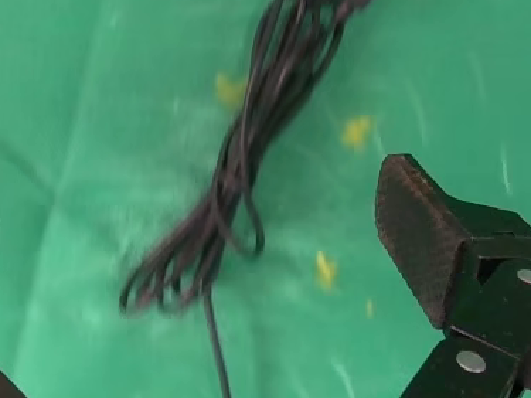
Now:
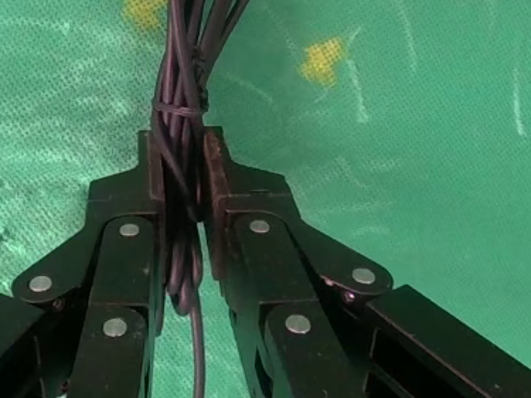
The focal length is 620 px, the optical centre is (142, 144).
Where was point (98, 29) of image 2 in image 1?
[198, 106]
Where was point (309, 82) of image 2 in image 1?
[346, 148]
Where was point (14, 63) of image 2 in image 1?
[141, 130]
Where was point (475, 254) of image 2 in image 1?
hidden
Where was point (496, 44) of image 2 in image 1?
[487, 124]
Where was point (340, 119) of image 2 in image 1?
[370, 176]
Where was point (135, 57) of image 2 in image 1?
[222, 126]
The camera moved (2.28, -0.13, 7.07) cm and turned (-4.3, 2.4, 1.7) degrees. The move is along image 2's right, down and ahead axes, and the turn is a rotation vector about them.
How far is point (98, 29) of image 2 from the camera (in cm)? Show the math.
In image 1: (198, 106)
Lens distortion: small
Corrected for the turn = (198, 106) rotated by (4.3, -2.4, -1.7) degrees = (170, 58)
Parallax in x = 170 - 98 = 72 px
Pixels from centre = 170 - 142 = 28 px
Depth = (focal length × move right - pixels from centre × move ahead) / parallax = (620 × 2.28 - 28 × 7.07) / 72 = (1413.6 - 197.96) / 72 = 1215.64 / 72 = 16.9 cm
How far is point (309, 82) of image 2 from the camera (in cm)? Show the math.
In image 1: (346, 148)
Lens distortion: small
Corrected for the turn = (346, 148) rotated by (4.3, -2.4, -1.7) degrees = (317, 96)
Parallax in y = 96 - 82 = 14 px
Pixels from centre = 96 - 144 = -48 px
Depth = (focal length × move down - pixels from centre × move ahead) / parallax = (620 × (-0.13) - (-48) × 7.07) / 14 = (-80.6 - (-339.36)) / 14 = 258.76 / 14 = 18.5 cm
